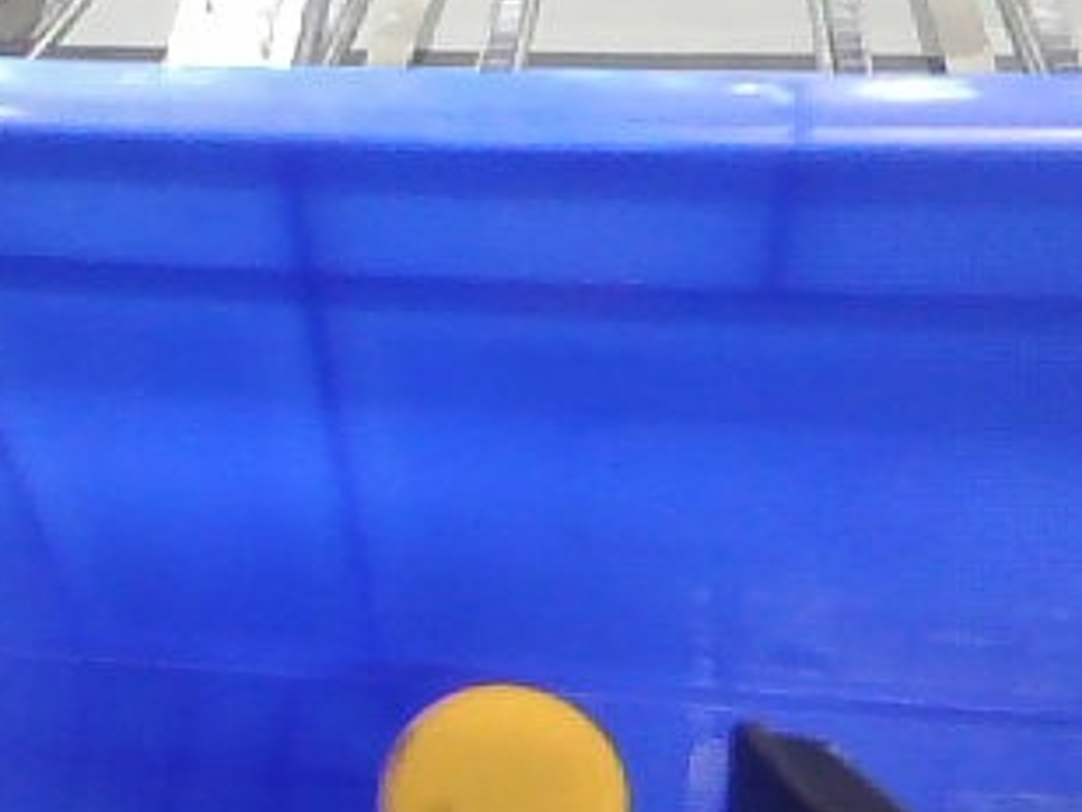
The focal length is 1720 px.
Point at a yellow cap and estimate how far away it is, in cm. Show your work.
Pixel: (502, 785)
Endpoints: (379, 808), (628, 808)
Size in the image = 628 - 379 = 249 px
Actual size ≈ 3.8 cm
Distance = focal length · actual size / size in the image = 1720 · 3.8 / 249 = 26.2 cm
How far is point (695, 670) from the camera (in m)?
0.34
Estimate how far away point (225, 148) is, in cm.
24.8
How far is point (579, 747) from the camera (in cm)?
26.9
